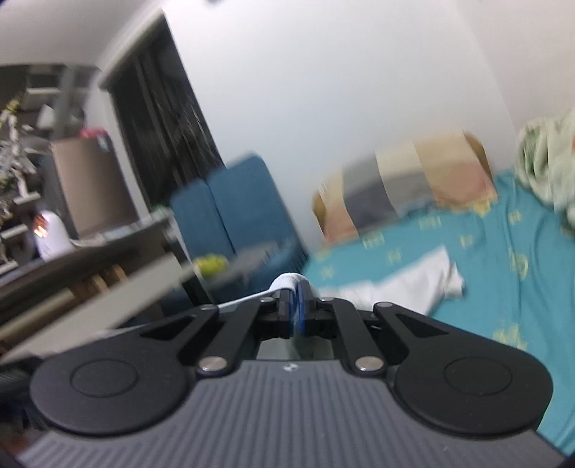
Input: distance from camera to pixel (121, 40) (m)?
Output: approx. 1.505 meters
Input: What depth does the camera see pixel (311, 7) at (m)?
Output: approx. 1.092 meters
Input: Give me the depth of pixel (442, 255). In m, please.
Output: approx. 0.474 meters
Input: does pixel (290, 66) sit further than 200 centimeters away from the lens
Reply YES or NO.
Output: NO
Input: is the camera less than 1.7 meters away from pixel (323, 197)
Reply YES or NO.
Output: YES
